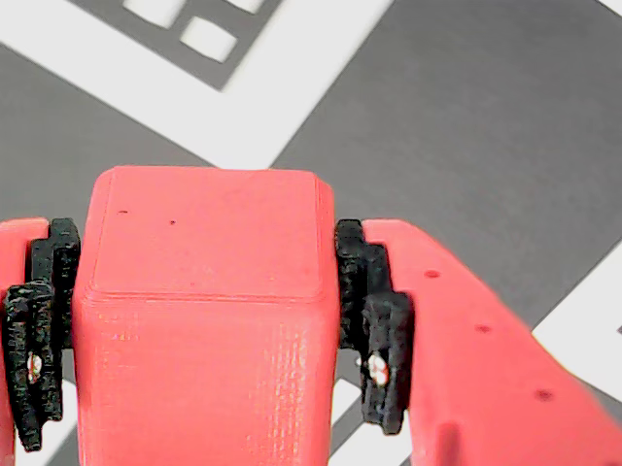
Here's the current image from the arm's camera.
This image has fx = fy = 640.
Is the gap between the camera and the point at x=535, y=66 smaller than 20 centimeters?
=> yep
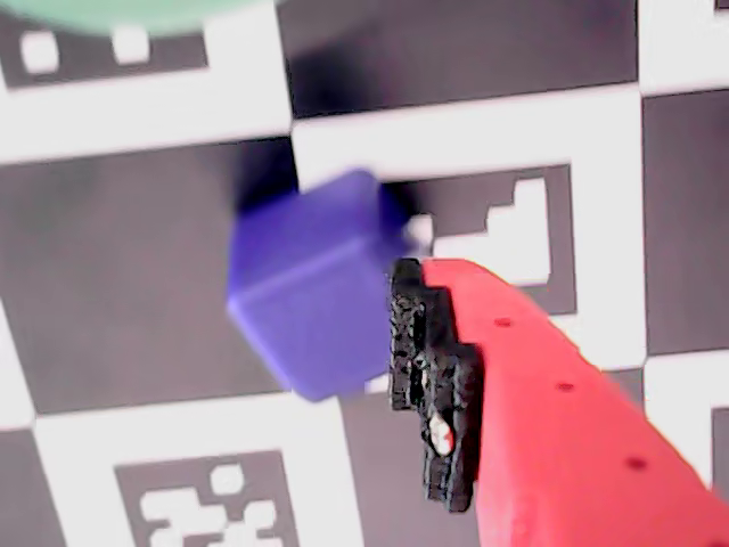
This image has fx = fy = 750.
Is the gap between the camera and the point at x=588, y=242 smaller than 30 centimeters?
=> yep
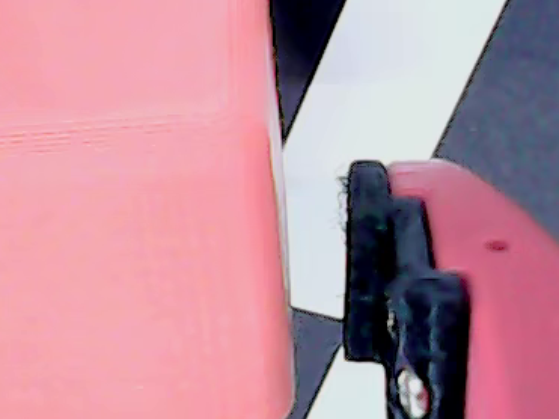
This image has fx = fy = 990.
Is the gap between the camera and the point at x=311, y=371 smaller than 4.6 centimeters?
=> nope
